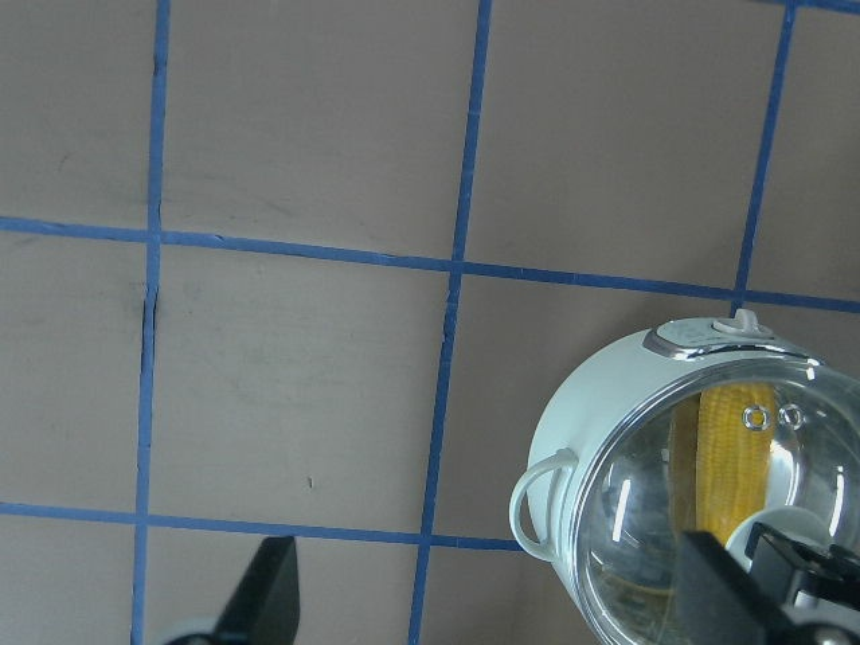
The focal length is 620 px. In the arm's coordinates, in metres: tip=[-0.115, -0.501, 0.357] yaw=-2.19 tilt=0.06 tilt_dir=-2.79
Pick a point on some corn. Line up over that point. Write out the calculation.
Corn: at (733, 453)
Where the gripper would land: (426, 333)
Error right in the image ~ 0.217 m
Error up in the image ~ -0.077 m
Image right, in the arm's axes = (cos(yaw), sin(yaw)) = (cos(-2.19), sin(-2.19)) = (-0.580, -0.814)
Image up, in the arm's axes = (-sin(yaw), cos(yaw)) = (0.814, -0.580)
Move = error right * image right + error up * image up = 0.217 * (-0.580, -0.814) + (-0.077) * (0.814, -0.580) = (-0.189, -0.132) m
Target = tip + move = (-0.115, -0.501) + (-0.189, -0.132) = (-0.304, -0.633) m
Length of the move = sqrt((-0.189)**2 + (-0.132)**2) = 0.231 m
Already lined up (within 0.02 m)? 0.231 >= 0.02, so no
